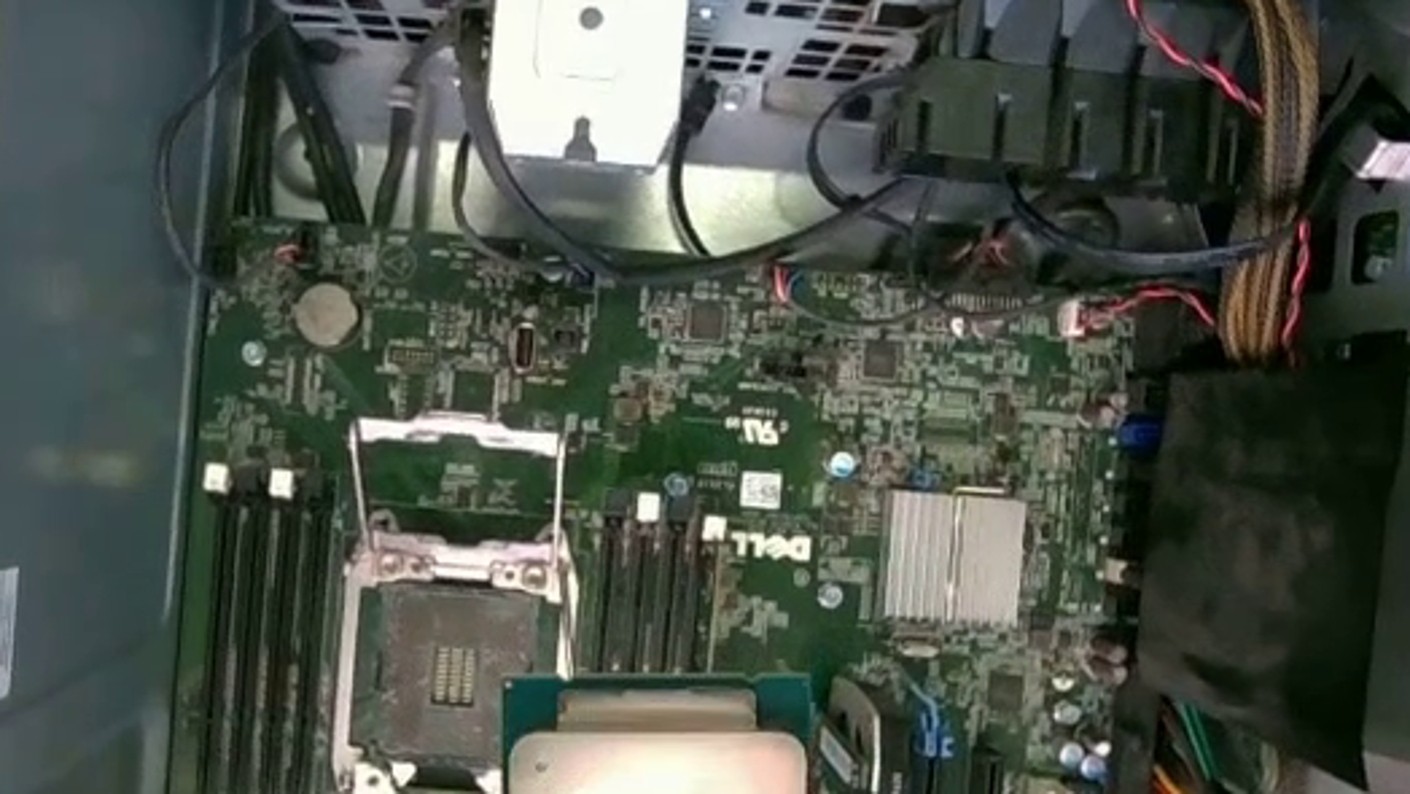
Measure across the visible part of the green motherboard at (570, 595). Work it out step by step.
Actual span ≈ 30.1 cm
Edge pixels: (187, 570), (1094, 630)
Span in pixels = √((1094 − 187)² + (630 − 570)²) = 909 px
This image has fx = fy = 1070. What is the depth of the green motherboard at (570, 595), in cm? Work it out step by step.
Distance = focal length × actual span / span in pixels = 1070 × 30.1 / 909 = 35.4 cm
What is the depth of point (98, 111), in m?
0.259
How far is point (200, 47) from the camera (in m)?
0.329
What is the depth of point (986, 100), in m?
0.276
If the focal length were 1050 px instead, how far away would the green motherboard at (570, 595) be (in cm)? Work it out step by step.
Distance = focal length × actual span / span in pixels = 1050 × 30.1 / 909 = 34.8 cm
